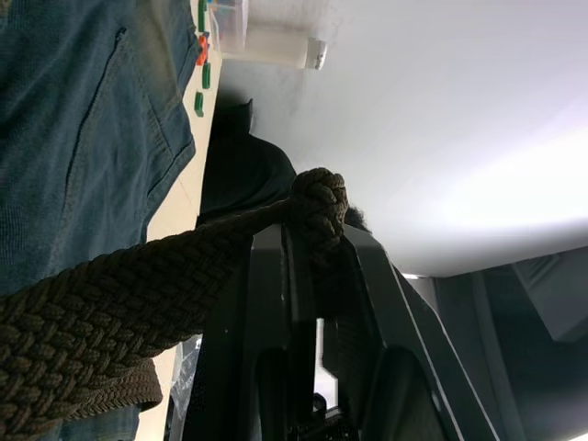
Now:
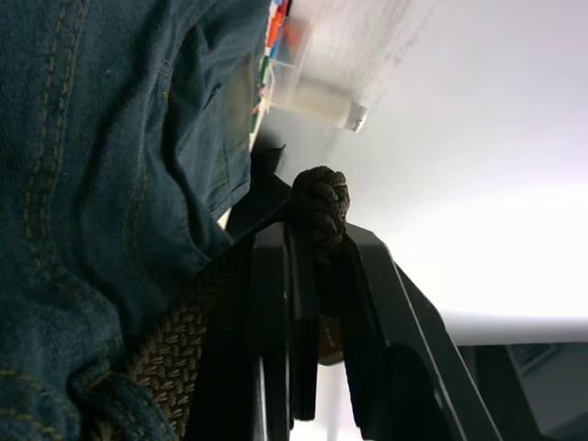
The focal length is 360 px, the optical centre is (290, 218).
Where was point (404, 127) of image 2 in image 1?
[370, 56]
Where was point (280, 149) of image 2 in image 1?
[248, 104]
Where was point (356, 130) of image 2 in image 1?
[319, 67]
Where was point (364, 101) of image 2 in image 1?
[321, 34]
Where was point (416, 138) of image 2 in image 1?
[385, 66]
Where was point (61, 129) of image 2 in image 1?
out of view
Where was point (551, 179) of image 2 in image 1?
[533, 85]
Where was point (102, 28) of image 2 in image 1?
out of view
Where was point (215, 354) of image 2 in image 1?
on the gripper
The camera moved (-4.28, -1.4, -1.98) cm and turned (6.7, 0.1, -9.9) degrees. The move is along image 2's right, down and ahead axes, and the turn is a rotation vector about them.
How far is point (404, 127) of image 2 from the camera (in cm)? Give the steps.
In image 1: (370, 56)
Lens distortion: small
With the camera's turn undone = (370, 56) rotated by (-6.7, -0.1, 9.9) degrees = (388, 119)
Parallax in x = 388 - 404 = -16 px
Pixels from centre = 388 - 290 = 98 px
Depth = (focal length * move right - pixels from centre * move ahead) / parallax = (360 * (-4.28) - 98 * (-1.98)) / (-16) = (-1540.8 - (-194.04)) / (-16) = -1346.76 / (-16) = 84.2 cm
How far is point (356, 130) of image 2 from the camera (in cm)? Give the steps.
In image 1: (319, 67)
Lens distortion: small
With the camera's turn undone = (319, 67) rotated by (-6.7, -0.1, 9.9) degrees = (338, 121)
Parallax in x = 338 - 356 = -18 px
Pixels from centre = 338 - 290 = 48 px
Depth = (focal length * move right - pixels from centre * move ahead) / parallax = (360 * (-4.28) - 48 * (-1.98)) / (-18) = (-1540.8 - (-95.04)) / (-18) = -1445.76 / (-18) = 80.3 cm
